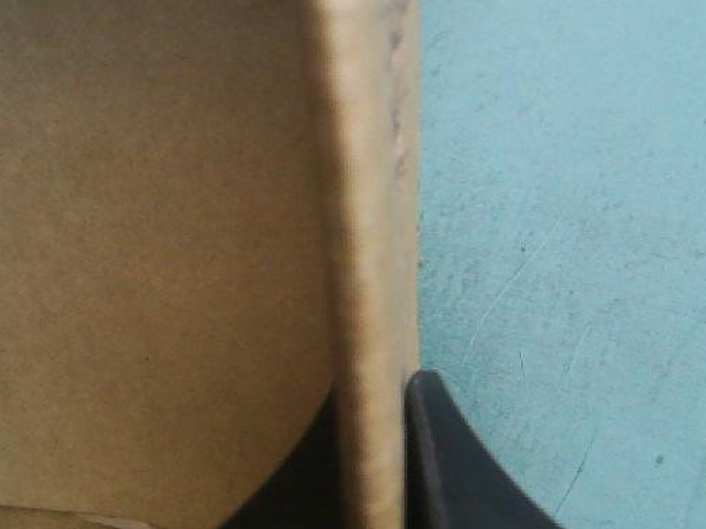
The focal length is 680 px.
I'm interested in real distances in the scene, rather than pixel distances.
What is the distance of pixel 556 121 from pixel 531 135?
0.60 inches

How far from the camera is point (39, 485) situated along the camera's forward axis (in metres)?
0.209

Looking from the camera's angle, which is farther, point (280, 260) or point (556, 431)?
point (556, 431)

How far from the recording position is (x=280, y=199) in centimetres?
16.8

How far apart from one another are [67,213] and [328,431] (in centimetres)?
11.3

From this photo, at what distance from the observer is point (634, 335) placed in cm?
33.3

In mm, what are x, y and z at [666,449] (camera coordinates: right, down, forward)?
(148, 87, 324)

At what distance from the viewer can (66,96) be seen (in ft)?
0.555

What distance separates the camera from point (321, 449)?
93mm

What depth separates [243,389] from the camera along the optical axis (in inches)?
7.36

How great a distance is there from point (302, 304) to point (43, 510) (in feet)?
0.354

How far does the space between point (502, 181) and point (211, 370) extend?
21.0 centimetres

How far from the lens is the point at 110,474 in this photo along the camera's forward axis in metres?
0.203

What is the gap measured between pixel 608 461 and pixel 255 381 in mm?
210

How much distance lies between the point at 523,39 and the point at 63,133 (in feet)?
0.863

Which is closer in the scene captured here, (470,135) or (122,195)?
(122,195)

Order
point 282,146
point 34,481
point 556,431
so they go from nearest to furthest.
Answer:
1. point 282,146
2. point 34,481
3. point 556,431

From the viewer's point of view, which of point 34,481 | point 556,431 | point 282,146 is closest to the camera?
point 282,146

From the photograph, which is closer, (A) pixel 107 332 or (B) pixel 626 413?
(A) pixel 107 332

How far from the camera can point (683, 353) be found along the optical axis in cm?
33.1

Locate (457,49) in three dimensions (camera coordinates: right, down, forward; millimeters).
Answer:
(56, -115, 360)

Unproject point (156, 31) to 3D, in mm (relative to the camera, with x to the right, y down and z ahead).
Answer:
(-45, -54, 160)

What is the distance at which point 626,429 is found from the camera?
1.069ft
